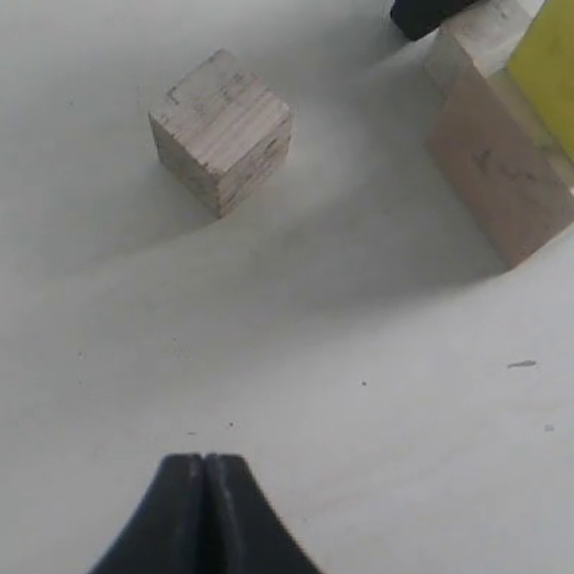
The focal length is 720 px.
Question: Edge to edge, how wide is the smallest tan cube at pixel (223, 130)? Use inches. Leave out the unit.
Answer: 2.6

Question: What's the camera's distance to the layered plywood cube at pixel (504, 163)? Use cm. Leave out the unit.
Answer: 32.2

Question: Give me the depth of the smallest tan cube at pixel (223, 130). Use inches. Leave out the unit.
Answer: 13.3

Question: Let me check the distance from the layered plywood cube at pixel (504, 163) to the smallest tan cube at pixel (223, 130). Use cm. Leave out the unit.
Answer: 12.7

